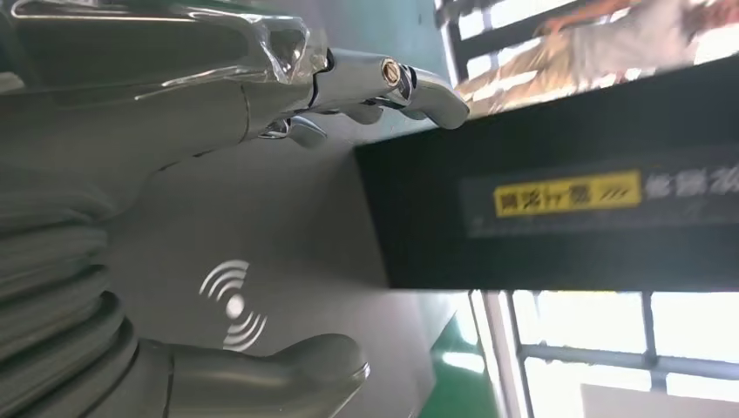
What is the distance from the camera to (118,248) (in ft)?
0.545

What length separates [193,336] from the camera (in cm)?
19.5

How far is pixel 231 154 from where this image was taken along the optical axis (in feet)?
0.741

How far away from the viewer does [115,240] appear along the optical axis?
165 mm
